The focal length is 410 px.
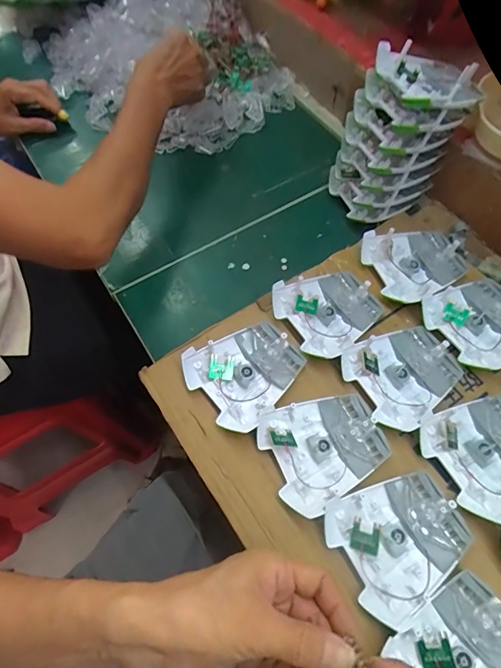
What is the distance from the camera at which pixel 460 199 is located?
0.51 m

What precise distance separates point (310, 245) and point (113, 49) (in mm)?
482

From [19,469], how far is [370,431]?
1.00m

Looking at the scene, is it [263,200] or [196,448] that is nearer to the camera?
[196,448]

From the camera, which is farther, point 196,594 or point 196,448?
point 196,448

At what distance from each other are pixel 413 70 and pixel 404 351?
11.68 inches

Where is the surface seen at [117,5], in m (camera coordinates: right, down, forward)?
(-0.232, -0.573, 0.718)

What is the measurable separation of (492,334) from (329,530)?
27.1cm

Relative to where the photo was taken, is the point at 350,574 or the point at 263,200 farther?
the point at 263,200

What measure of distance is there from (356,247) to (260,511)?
1.033ft

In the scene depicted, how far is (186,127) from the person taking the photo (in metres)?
0.60

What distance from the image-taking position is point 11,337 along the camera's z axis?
1.843 ft

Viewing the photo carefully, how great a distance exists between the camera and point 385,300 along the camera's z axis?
46.5 cm

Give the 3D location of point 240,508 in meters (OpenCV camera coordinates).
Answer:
(-0.009, 0.157, 0.369)

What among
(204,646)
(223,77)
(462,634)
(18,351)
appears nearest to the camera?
(204,646)

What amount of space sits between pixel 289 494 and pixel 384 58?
441mm

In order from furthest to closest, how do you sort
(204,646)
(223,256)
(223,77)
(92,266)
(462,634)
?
(223,77) > (223,256) > (92,266) > (462,634) > (204,646)

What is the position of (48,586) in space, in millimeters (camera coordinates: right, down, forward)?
(-140, 175, 286)

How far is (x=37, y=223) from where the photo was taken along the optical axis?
1.138 feet

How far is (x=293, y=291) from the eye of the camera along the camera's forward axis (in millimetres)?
453

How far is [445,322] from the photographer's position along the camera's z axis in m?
0.44

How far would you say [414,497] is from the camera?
14.28 inches

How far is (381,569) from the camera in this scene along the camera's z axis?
34.1 centimetres
